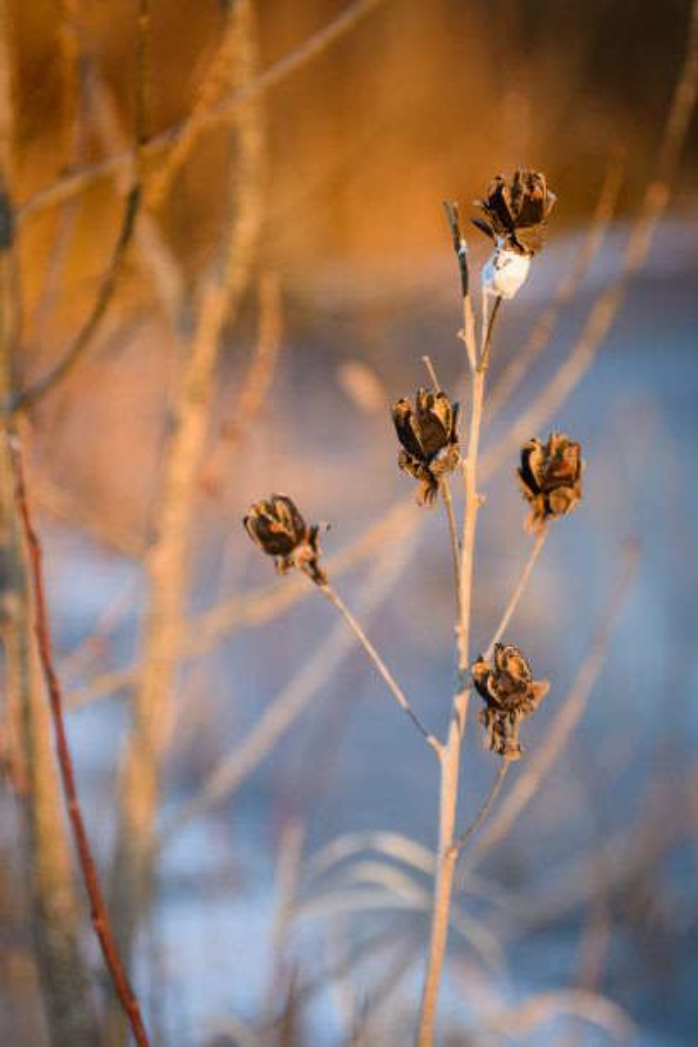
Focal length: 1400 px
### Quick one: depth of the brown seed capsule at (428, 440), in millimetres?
266

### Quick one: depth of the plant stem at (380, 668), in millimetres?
281

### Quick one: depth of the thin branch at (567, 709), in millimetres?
413

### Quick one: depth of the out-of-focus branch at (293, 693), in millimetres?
464

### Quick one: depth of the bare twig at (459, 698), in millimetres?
285

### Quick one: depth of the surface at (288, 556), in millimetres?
275

